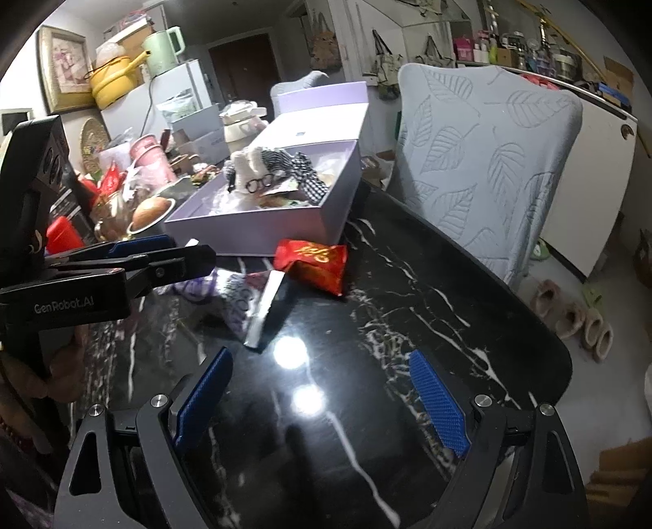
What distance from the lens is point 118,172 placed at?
45.1cm

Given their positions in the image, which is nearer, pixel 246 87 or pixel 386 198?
pixel 386 198

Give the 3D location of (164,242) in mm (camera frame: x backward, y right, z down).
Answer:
(-184, -134, -30)

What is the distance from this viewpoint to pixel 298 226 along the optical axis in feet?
0.763

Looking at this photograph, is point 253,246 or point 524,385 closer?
point 524,385

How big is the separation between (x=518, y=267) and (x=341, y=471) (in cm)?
43.4

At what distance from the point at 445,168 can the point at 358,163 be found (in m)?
0.222

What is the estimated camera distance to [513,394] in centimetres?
12.0

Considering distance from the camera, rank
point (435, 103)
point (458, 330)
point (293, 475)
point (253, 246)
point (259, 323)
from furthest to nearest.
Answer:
1. point (435, 103)
2. point (253, 246)
3. point (259, 323)
4. point (458, 330)
5. point (293, 475)

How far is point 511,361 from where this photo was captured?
137 mm

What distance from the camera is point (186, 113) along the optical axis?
2.004ft

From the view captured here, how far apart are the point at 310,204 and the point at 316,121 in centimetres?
24.5

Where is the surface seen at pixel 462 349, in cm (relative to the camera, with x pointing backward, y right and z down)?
(-15.6, 10.2, 5.2)

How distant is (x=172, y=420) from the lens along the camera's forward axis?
6.2 cm

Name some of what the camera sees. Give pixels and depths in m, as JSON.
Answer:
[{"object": "red packet", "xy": [314, 260], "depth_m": 0.208}, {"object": "purple packet", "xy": [241, 297], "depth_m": 0.192}]

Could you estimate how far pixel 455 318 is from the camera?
0.175 metres

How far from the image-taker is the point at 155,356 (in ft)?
0.661

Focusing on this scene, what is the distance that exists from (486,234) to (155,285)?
489mm
